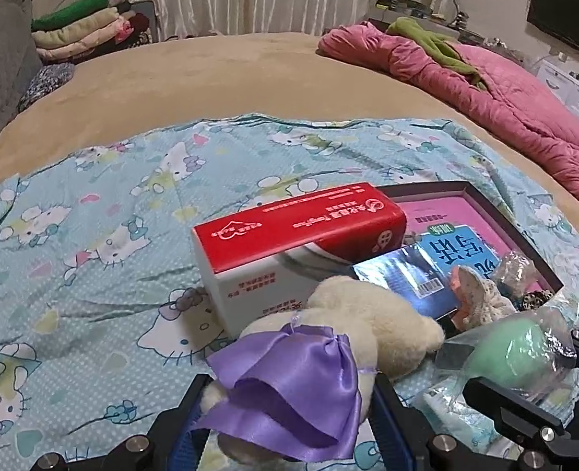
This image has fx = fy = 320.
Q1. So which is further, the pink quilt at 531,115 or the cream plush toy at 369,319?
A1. Farther: the pink quilt

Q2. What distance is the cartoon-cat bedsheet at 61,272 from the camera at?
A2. The depth is 29.4 centimeters.

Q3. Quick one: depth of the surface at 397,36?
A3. Approximately 95.5 centimeters.

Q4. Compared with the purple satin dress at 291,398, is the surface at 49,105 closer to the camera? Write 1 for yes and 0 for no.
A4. 0

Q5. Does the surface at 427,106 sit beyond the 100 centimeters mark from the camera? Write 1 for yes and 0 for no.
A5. 0

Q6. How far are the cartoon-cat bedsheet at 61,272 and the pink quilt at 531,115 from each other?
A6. Roughly 113.6 centimeters in a straight line.

